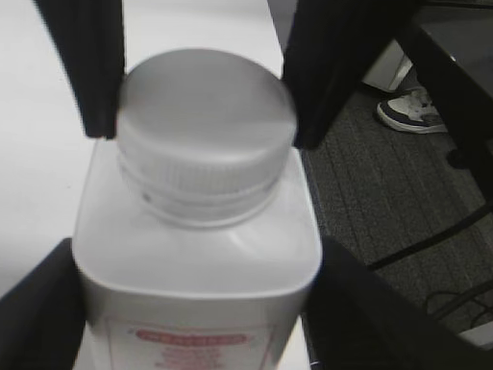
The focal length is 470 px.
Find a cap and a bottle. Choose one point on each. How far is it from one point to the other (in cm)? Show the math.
Cap: at (208, 127), depth ≈ 9.2 cm
Bottle: at (197, 247), depth ≈ 9.9 cm
Offset across the image ≈ 2.5 cm
Depth offset = 9.9 - 9.2 = 0.7 cm
Straight-line distance = √(offset across the image² + depth offset²) = √(2.5² + 0.7²) = 2.6 cm
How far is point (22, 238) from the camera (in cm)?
20.7
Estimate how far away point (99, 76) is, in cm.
8.2
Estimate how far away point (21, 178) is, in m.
0.231
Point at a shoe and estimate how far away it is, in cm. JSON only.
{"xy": [414, 109], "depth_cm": 127.8}
